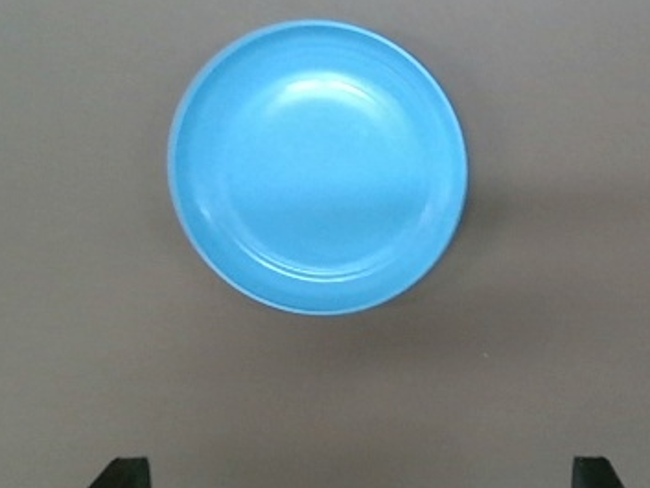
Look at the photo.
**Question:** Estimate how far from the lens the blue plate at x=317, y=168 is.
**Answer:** 19.5 inches.

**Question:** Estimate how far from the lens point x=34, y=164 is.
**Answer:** 20.7 inches.

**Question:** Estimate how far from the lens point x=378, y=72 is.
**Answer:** 18.5 inches.

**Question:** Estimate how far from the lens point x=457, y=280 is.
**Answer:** 19.9 inches.

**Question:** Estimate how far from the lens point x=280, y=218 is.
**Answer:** 19.9 inches.

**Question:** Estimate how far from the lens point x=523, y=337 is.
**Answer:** 20.1 inches.

